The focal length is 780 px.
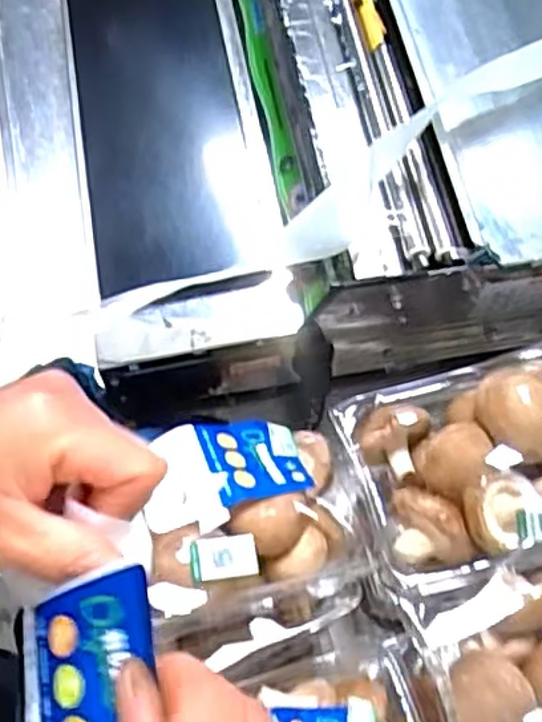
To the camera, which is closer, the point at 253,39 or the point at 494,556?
the point at 494,556

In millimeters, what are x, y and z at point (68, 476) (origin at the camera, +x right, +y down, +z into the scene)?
(-69, 39, 273)

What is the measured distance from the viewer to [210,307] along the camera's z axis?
0.58 m

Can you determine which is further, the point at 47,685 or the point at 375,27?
the point at 375,27

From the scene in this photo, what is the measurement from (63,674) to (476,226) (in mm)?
369

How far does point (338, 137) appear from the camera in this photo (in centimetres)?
53.3

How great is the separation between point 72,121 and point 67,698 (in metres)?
0.61

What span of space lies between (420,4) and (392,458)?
0.36 metres

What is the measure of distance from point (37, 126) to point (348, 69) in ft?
1.06

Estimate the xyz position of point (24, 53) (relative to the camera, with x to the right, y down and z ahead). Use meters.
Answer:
(-0.235, -0.294, 0.748)

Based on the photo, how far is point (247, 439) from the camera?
0.47 m

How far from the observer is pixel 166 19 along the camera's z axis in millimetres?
664

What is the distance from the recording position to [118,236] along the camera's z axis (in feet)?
1.89

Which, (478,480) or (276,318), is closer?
(478,480)

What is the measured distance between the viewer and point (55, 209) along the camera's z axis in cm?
76.0

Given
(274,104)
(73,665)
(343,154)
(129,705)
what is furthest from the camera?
(274,104)

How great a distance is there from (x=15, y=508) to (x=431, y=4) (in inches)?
20.03

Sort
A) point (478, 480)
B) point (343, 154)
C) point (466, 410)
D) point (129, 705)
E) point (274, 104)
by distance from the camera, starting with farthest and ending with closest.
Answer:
point (274, 104), point (343, 154), point (466, 410), point (478, 480), point (129, 705)

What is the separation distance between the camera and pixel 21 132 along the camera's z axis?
73.3 centimetres

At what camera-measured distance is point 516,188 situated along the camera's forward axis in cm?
53.0

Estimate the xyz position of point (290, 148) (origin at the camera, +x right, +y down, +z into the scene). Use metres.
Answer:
(0.015, -0.160, 0.580)

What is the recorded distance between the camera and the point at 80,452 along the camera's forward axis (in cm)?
26.9
